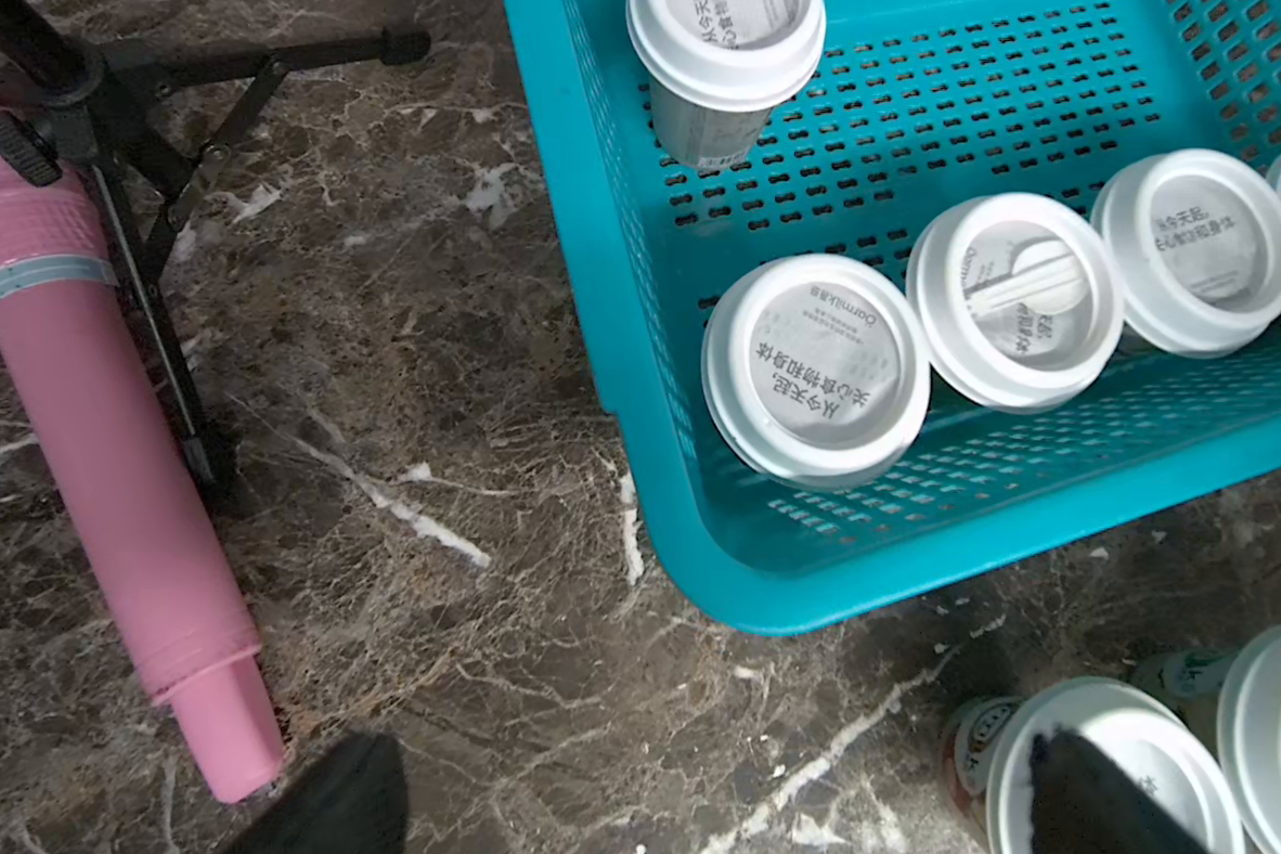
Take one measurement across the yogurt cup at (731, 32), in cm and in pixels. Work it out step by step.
Real size ≈ 6.5 cm
Endpoints: (640, 57), (824, 7)
Size in pixels = √((824 − 640)² + (57 − 7)²) = 191 px
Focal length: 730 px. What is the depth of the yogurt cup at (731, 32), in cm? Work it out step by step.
Distance = focal length × real size ÷ size in pixels = 730 × 6.5 ÷ 191 = 24.8 cm
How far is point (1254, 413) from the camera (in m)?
0.220
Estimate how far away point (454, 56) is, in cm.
32.1
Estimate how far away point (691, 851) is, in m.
0.254
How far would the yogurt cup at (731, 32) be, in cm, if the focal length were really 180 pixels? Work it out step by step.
Distance = focal length × real size ÷ size in pixels = 180 × 6.5 ÷ 191 = 6.1 cm
